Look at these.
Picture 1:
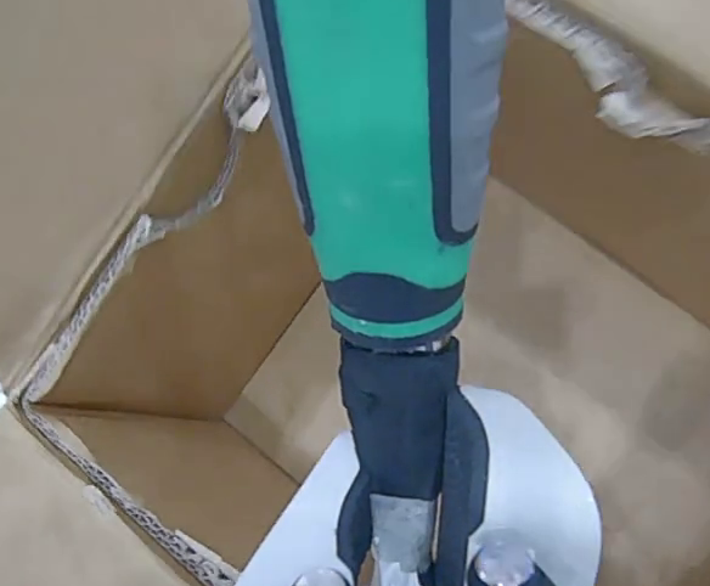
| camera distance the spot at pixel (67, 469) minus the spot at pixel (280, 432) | -141mm |
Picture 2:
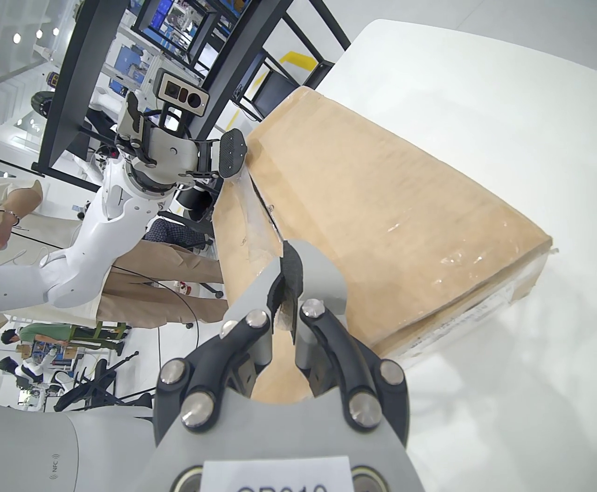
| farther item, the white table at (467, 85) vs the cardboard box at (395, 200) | the white table |
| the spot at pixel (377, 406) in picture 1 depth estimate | 94mm |
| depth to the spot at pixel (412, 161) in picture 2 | 157mm |
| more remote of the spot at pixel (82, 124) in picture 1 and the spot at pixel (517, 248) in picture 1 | the spot at pixel (517, 248) in picture 1 |
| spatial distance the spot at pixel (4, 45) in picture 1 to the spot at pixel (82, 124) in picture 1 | 33mm |
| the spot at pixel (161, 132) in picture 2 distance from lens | 249mm |
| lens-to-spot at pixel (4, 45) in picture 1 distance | 224mm |
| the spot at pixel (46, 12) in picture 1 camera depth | 227mm |
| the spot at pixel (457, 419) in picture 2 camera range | 214mm |
